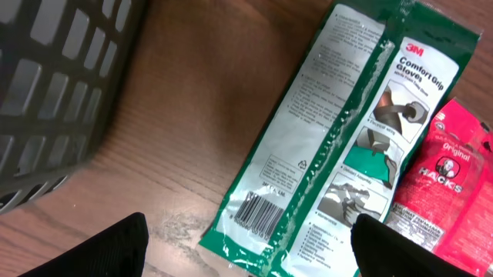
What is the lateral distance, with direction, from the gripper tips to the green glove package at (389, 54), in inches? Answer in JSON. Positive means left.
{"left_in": -5.1}

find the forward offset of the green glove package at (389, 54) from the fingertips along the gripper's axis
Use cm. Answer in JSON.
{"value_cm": 16.4}

